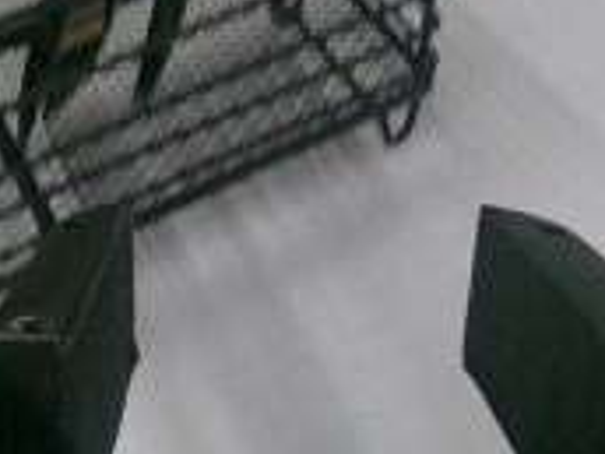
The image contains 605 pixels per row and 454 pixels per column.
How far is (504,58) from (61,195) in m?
0.140

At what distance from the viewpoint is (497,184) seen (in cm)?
21.6

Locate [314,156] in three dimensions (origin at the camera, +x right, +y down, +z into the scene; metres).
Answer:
(0.003, -0.021, 0.224)

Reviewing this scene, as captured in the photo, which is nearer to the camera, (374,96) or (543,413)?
(543,413)

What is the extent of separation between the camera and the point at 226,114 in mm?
216

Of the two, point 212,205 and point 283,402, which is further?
point 212,205

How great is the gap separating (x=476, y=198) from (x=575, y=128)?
38mm

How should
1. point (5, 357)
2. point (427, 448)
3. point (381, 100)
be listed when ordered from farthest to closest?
point (381, 100) > point (427, 448) > point (5, 357)

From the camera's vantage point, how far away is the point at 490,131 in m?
0.225

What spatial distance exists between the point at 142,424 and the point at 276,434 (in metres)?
0.033

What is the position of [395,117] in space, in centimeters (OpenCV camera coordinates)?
(2.7, -3.3, 23.0)

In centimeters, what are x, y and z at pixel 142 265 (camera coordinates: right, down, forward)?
(-4.4, 1.1, 20.8)

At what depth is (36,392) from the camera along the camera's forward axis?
0.228ft

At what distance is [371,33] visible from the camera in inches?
9.68

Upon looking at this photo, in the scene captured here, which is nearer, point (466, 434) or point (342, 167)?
point (466, 434)

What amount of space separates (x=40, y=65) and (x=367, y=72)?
0.325ft

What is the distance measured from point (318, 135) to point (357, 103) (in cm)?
2.0

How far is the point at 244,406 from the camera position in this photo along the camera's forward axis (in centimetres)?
18.6

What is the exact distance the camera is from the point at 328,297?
7.89 inches

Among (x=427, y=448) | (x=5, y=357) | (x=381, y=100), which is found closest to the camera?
(x=5, y=357)

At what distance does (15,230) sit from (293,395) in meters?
0.093

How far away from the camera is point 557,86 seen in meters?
0.232

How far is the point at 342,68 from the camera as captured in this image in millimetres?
229
